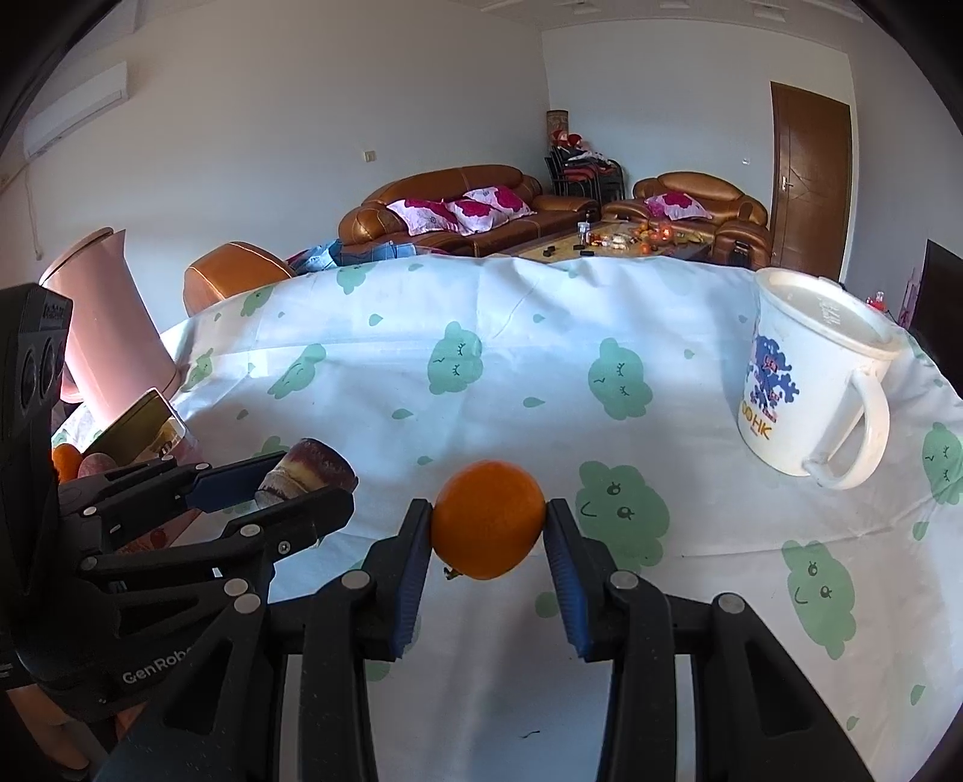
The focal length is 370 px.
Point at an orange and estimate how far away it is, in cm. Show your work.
Pixel: (489, 509)
Edges: (473, 577), (502, 461)
Size in the image = sqrt((502 - 473)^2 + (577 - 461)^2) = 120 px
Physical size ≈ 3.8 cm
Distance = focal length * physical size / size in the image = 370 * 3.8 / 120 = 11.7 cm
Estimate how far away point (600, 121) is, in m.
2.984
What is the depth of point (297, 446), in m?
0.146
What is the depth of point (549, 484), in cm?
18.2
